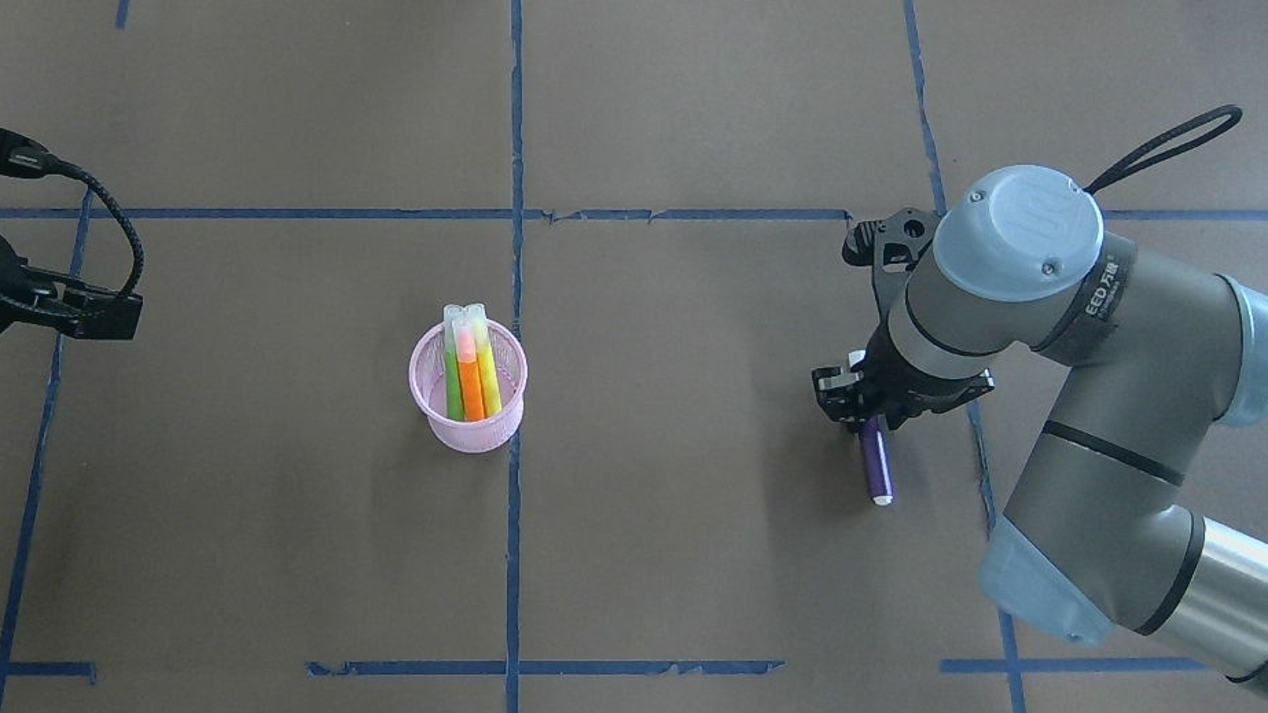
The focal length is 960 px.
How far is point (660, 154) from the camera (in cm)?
92.6
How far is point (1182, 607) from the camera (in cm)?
50.8
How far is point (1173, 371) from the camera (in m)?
0.513
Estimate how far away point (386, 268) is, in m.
0.879
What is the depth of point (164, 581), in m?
0.777
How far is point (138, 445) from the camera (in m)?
0.820
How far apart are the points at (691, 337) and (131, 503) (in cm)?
49.7
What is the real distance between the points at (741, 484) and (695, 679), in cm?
16.1
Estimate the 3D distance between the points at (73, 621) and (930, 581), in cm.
69.2
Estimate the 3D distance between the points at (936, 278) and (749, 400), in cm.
28.9
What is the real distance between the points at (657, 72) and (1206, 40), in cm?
56.5
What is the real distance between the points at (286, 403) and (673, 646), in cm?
38.1
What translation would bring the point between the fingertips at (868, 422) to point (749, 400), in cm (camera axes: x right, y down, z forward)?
-10.0, -1.8, 1.4
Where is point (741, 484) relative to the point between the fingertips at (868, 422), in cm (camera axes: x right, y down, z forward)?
-11.3, 5.1, -1.4
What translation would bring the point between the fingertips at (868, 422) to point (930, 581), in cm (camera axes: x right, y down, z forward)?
3.8, 12.7, -3.7
